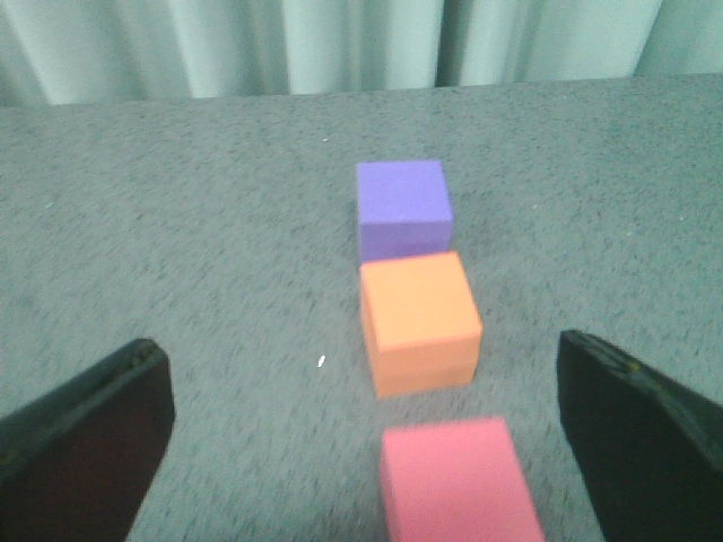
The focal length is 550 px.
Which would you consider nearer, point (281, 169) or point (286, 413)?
point (286, 413)

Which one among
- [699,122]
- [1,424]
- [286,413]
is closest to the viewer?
[1,424]

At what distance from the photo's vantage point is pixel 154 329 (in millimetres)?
372

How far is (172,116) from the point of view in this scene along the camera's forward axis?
0.525 metres

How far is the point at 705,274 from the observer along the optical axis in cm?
40.3

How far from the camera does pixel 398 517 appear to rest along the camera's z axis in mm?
240

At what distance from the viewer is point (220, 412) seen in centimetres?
33.3

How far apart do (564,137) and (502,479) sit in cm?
35.1

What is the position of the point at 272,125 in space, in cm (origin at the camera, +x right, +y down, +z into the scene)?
(-8.3, -11.2, 51.7)

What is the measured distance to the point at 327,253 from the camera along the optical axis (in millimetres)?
416

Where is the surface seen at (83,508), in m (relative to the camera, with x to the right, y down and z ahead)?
(-0.036, 0.034, 0.073)

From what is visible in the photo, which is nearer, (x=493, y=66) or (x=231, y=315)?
(x=231, y=315)

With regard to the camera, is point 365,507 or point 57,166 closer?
point 365,507

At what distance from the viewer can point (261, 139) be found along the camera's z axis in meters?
0.503

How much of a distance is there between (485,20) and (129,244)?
372mm

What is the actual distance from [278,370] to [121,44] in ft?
1.214

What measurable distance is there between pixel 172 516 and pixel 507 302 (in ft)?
0.803

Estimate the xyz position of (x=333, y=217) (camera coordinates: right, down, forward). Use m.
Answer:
(-0.023, -0.023, 0.440)

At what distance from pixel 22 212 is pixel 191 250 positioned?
0.145m

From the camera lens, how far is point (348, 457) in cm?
31.6

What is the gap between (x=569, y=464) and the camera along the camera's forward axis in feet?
1.024

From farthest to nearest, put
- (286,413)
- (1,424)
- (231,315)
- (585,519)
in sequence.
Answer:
(231,315), (286,413), (585,519), (1,424)

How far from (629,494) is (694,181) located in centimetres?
46.6
